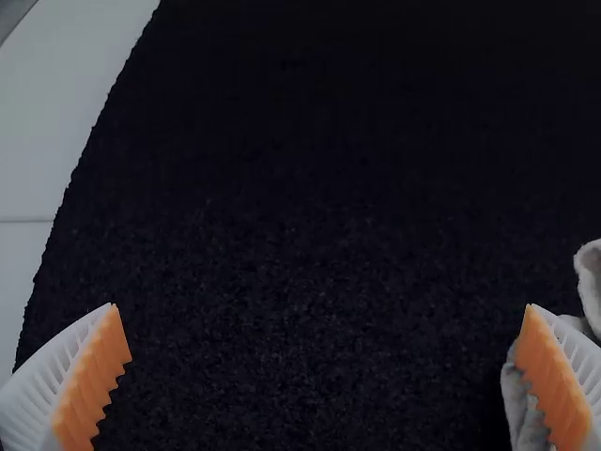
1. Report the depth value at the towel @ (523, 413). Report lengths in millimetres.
186 mm
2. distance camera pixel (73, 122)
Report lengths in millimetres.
329 mm
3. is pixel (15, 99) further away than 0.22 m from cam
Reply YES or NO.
YES
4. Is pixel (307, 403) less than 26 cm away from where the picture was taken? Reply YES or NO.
YES
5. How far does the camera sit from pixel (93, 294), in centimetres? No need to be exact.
23 cm
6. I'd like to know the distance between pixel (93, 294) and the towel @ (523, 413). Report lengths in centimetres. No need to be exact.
21 cm
